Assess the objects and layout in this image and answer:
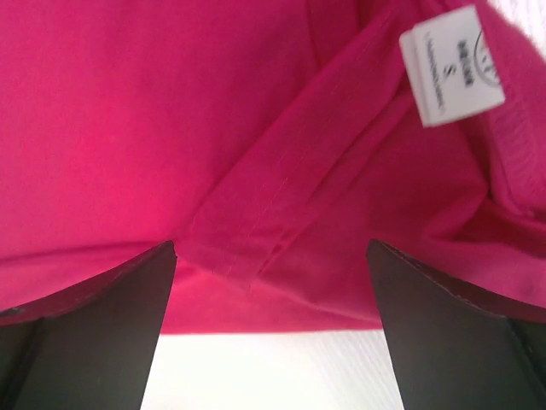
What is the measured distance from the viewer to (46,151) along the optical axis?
22.4 cm

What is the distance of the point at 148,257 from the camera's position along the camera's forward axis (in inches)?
4.81

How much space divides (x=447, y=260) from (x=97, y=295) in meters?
0.122

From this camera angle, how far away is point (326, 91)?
13.7 cm

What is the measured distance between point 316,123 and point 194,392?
1.034 feet

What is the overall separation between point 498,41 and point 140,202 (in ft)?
0.656

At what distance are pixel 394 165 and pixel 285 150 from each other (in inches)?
1.93

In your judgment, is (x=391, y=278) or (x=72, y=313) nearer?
(x=72, y=313)

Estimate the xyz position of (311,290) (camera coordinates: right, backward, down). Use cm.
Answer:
(2.2, -18.7, 4.7)

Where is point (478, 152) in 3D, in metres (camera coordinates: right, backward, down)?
(0.079, -0.126, -0.021)

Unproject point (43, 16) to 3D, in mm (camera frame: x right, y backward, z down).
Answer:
(-119, -175, -100)

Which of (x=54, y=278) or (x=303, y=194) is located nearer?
(x=303, y=194)

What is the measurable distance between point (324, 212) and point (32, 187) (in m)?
0.221

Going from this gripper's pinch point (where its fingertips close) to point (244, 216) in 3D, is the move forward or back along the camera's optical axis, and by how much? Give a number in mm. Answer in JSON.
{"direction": "forward", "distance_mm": 25}

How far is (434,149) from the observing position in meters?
0.134

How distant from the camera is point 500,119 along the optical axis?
0.332ft

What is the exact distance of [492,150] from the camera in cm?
11.1

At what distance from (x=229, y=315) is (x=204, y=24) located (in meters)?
0.185

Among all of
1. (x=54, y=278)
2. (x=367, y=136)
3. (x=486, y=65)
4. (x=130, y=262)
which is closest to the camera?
(x=486, y=65)

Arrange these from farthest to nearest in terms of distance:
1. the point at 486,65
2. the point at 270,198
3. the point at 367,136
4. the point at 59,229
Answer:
1. the point at 59,229
2. the point at 270,198
3. the point at 367,136
4. the point at 486,65

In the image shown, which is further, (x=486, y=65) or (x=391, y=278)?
(x=391, y=278)

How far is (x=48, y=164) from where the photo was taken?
0.230 m

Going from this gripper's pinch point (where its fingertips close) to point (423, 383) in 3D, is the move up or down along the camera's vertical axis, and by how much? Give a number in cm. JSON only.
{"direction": "down", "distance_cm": 3.5}

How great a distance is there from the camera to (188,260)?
0.620 ft

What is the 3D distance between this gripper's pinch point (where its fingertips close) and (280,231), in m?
0.025

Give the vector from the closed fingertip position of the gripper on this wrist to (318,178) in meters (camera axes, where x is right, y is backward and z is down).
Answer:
(0.023, -0.007, -0.031)

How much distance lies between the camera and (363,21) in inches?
4.97
